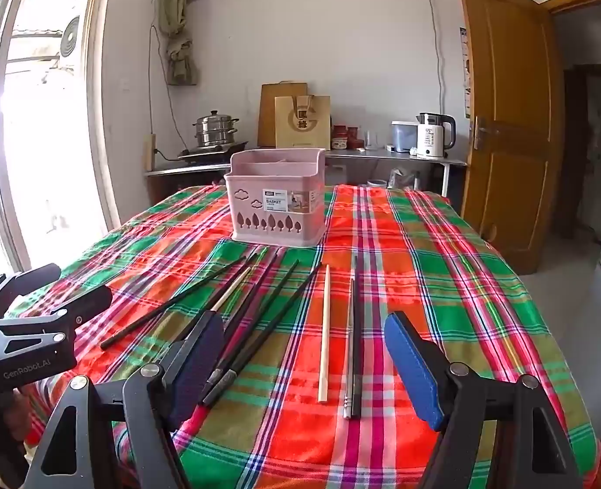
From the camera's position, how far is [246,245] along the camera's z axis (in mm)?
416

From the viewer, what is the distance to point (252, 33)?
141.0cm

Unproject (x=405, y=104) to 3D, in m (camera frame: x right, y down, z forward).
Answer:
(0.675, -0.899, 1.467)

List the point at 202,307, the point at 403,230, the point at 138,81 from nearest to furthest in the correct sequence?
the point at 202,307 → the point at 403,230 → the point at 138,81

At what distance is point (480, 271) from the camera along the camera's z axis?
0.31 meters

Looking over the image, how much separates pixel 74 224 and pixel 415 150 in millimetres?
2209

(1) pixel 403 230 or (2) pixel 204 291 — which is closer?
(2) pixel 204 291

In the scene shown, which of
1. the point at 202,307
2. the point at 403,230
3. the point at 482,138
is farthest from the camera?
the point at 482,138

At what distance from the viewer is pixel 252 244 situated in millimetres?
425

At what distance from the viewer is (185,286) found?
32.2cm

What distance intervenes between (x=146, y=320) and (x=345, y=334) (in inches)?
8.54

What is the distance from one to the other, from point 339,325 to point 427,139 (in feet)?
4.04

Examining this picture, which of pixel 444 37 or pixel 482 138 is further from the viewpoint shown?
pixel 444 37

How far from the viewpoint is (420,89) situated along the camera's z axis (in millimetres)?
1400

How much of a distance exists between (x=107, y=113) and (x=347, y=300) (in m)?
1.55

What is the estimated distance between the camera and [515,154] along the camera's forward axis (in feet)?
3.57

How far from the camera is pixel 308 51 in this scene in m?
1.43

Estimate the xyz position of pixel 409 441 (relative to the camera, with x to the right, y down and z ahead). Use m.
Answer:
(0.074, 0.134, 0.136)

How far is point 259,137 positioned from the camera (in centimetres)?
167.4

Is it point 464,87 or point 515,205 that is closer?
point 515,205

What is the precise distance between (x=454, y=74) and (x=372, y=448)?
1972 millimetres

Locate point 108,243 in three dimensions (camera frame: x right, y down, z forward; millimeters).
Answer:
(-393, -3, 449)

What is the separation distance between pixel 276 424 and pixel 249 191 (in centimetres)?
32.3
